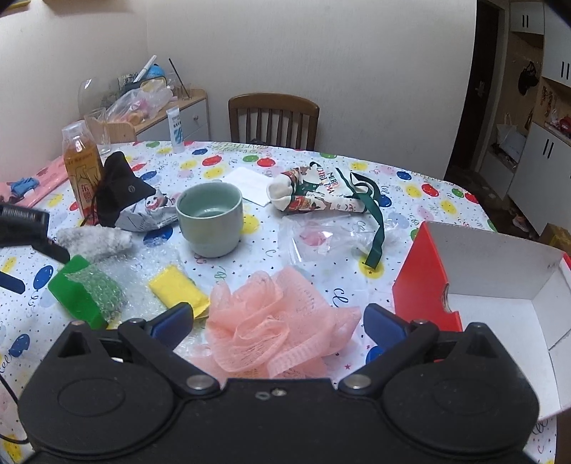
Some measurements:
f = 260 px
Q: For this image, determine the depth of the surface at (164,295). Give it in cm. Spell it out.
A: twenty-eight centimetres
Q: How far away does the surface at (300,357) sit from the point where this was shot, in cm? Spell it out.
A: seventeen centimetres
Q: Give an estimate of the distance between the surface at (168,239) and the surface at (389,109). Give it in cm. Spell it out.
A: one hundred seventeen centimetres
